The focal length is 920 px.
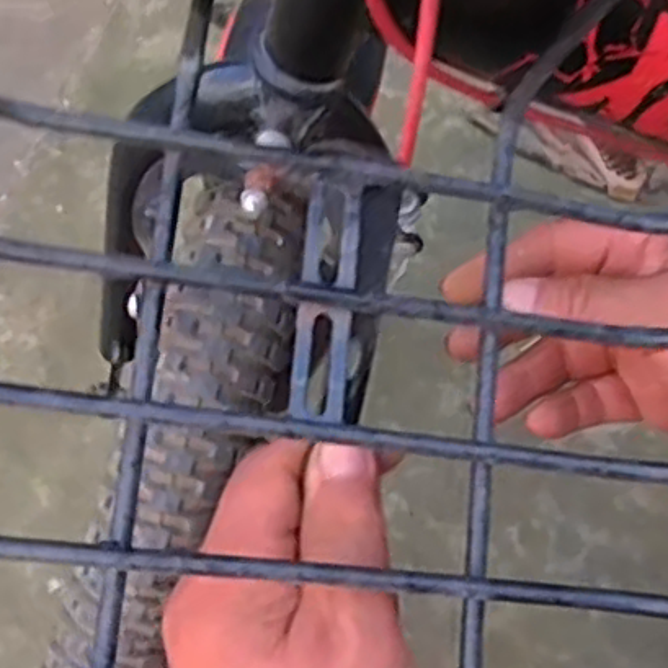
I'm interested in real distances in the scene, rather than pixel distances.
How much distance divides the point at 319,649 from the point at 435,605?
0.56m

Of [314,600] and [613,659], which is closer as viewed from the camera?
[314,600]

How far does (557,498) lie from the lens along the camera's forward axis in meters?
0.79

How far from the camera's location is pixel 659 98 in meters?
0.38

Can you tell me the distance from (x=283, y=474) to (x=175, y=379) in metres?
0.10

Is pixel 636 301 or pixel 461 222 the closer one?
pixel 636 301

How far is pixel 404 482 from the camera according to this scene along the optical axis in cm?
80.3

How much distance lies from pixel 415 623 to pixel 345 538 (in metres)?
0.57

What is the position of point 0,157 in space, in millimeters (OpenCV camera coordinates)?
(-367, -194, 1018)

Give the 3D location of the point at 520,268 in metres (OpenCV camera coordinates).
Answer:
(0.069, -0.024, 0.342)

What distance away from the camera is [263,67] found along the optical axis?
0.33m

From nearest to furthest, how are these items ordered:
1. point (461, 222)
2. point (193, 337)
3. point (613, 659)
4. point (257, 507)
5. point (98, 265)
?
point (98, 265) → point (257, 507) → point (193, 337) → point (613, 659) → point (461, 222)

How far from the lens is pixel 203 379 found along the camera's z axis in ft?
1.17

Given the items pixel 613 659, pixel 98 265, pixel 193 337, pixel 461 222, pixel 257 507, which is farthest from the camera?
pixel 461 222

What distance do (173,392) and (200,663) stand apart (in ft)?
0.43

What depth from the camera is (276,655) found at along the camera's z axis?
23.6 cm

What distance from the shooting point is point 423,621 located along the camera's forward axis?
2.575ft

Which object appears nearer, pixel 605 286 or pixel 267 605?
pixel 267 605

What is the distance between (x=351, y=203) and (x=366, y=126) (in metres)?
0.11

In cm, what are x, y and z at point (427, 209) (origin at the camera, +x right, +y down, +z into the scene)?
(9.8, -13.0, 97.4)

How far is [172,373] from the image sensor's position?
1.168 ft

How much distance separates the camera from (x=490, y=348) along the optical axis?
10.47 inches

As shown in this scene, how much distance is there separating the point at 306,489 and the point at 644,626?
551 mm
